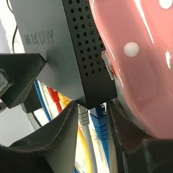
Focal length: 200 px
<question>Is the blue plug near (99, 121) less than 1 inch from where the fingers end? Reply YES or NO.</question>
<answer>YES</answer>
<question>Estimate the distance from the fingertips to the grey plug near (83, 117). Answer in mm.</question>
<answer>15 millimetres</answer>
